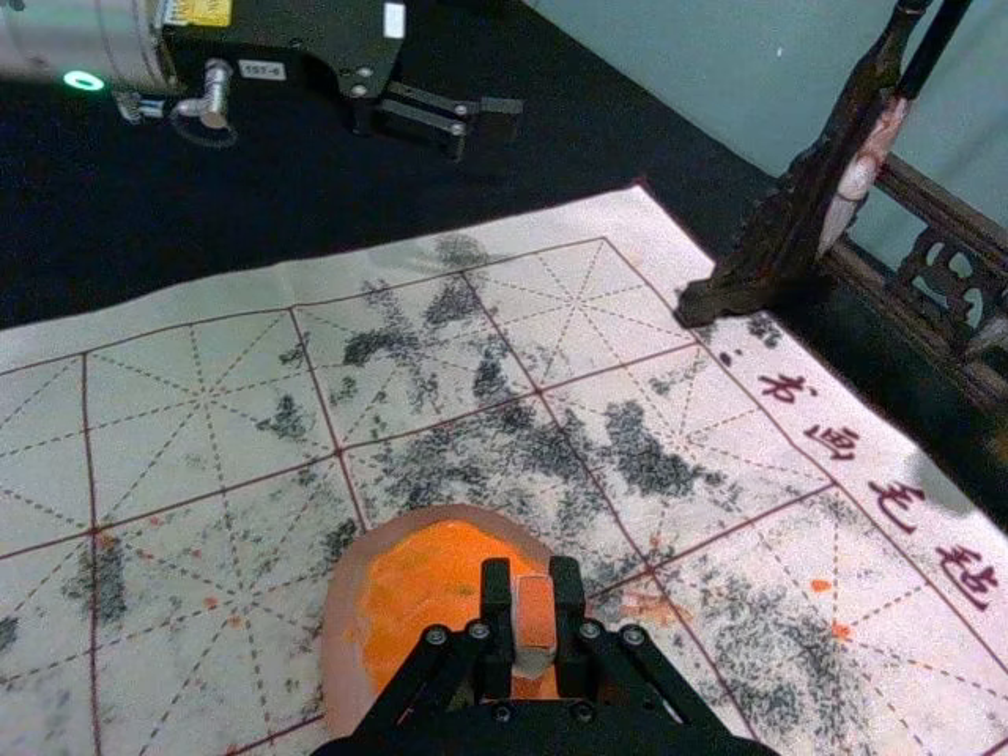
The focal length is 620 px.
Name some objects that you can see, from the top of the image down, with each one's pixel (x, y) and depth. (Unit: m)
- white calligraphy felt mat: [185, 471], 0.262 m
- orange paint dish: [432, 575], 0.221 m

